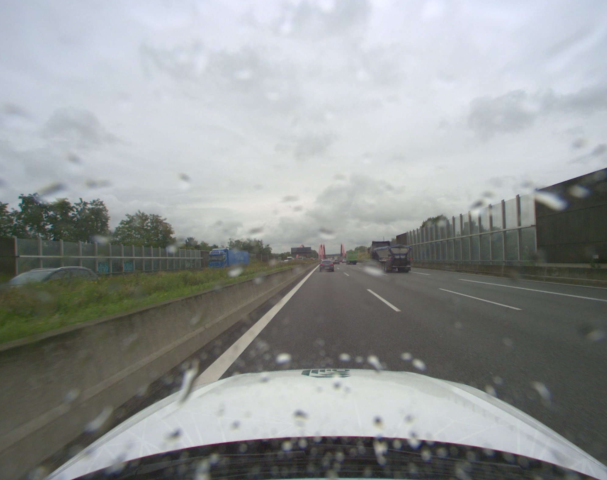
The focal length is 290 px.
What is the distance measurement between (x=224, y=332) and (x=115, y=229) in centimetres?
5747

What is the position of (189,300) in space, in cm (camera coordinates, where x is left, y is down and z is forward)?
(198, 106, 520)

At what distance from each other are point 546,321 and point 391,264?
23.1 metres

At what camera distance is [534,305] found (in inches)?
338

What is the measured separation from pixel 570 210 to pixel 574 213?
0.33 m

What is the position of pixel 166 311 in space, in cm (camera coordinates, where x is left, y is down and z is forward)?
(204, 106, 447)

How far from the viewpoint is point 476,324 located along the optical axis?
20.7 ft

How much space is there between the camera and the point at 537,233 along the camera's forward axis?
68.2 ft

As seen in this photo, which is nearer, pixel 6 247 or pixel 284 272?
pixel 284 272

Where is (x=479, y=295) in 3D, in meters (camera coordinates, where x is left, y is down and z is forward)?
(-6.80, 2.15, 10.86)

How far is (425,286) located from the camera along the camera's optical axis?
15024 millimetres

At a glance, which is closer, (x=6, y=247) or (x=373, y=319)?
(x=373, y=319)

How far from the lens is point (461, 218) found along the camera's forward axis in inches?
1292

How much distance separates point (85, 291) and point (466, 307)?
9329mm

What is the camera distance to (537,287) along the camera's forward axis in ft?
43.8

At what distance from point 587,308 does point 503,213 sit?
65.0 ft

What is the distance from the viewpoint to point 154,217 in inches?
2385

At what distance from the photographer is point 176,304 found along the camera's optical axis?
4801mm

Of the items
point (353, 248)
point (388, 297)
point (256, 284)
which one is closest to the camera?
point (256, 284)

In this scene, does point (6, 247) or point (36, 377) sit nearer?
point (36, 377)

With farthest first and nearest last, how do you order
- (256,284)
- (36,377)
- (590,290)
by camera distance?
(590,290)
(256,284)
(36,377)

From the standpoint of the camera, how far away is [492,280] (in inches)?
694

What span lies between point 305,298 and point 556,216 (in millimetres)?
18903
